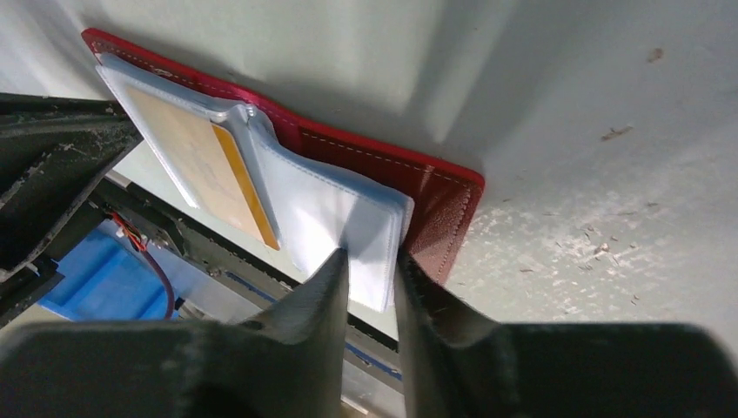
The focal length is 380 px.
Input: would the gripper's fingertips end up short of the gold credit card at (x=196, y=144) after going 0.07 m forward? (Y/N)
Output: N
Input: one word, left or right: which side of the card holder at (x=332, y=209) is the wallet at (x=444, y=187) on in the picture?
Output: right
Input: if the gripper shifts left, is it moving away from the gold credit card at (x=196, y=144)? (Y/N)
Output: N
